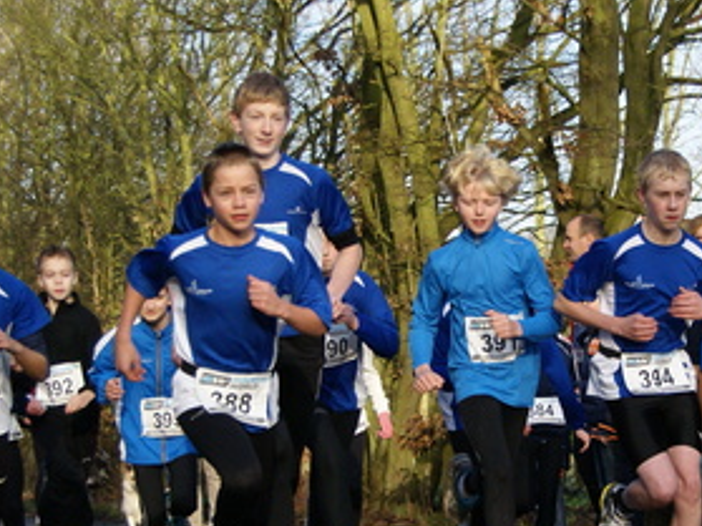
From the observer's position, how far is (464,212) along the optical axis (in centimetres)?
832

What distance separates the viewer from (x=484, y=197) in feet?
27.1

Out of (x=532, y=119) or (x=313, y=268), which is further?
(x=532, y=119)

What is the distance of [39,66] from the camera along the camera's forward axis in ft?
86.7

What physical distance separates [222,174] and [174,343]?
735 mm

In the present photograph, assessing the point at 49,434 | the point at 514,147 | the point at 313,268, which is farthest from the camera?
the point at 514,147

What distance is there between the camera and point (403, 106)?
53.4ft

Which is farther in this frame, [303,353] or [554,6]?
[554,6]

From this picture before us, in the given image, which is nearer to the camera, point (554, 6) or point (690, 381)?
point (690, 381)

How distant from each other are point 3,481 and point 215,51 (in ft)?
53.7

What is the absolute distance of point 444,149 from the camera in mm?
16036

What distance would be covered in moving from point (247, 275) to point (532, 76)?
1002cm

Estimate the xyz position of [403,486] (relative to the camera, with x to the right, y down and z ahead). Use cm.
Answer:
(43, 184, 1491)

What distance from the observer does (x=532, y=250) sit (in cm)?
836

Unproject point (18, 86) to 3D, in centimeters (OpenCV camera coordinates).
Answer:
(-500, -266, 2807)

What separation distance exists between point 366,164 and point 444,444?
10.8ft

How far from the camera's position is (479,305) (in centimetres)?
828

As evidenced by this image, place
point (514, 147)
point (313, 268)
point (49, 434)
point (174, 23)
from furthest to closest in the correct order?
point (174, 23) > point (514, 147) > point (49, 434) > point (313, 268)

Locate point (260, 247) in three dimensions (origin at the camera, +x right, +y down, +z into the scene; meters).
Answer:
(-0.37, -0.06, 7.56)

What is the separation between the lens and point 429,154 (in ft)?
52.6

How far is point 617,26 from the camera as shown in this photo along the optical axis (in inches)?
612

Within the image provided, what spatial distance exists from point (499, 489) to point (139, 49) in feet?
58.4

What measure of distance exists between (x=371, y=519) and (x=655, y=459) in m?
6.98
